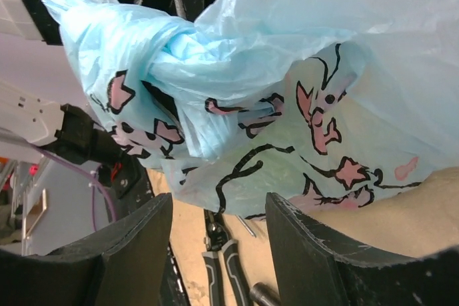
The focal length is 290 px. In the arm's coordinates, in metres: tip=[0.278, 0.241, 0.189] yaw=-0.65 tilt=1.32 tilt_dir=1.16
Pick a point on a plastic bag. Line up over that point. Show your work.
Plastic bag: pixel (342, 66)
Where the gripper would land: (344, 234)
Gap right in the image ~ 0.067 m
Gap up in the image ~ 0.064 m
Image right, in the arm's axes = (cos(yaw), sin(yaw)) = (cos(-0.65), sin(-0.65)) = (0.796, -0.605)
Image up, in the arm's axes = (-sin(yaw), cos(yaw)) = (0.605, 0.796)
Move = gap right * image right + gap up * image up = 0.067 * (0.796, -0.605) + 0.064 * (0.605, 0.796) = (0.092, 0.010) m
Target = tip + move = (0.278, 0.241) + (0.092, 0.010) = (0.370, 0.251) m
Length of the move = sqrt(0.092**2 + 0.010**2) = 0.093 m
Lined up to begin with (within 0.02 m)? 0.093 >= 0.02, so no
